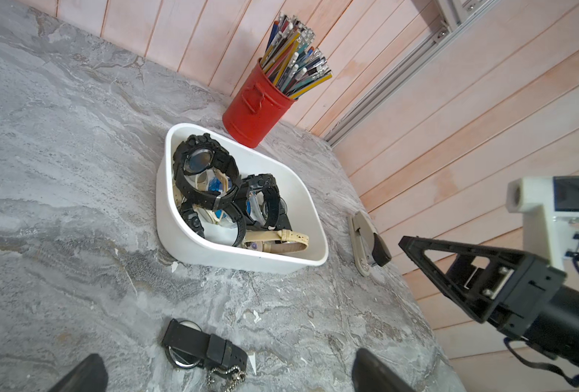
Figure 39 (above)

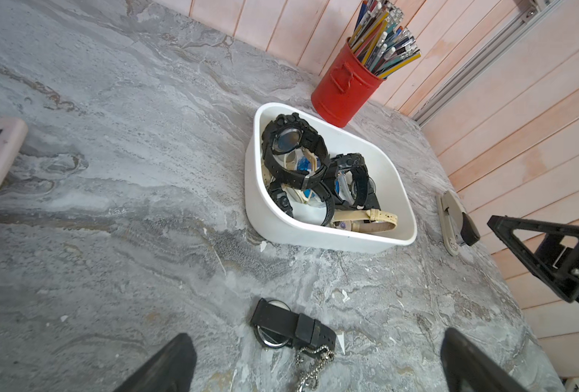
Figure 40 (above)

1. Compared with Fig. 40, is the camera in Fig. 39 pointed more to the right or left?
right
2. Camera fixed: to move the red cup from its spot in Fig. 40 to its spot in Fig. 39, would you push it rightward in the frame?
no
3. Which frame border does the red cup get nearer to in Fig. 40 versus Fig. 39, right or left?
right
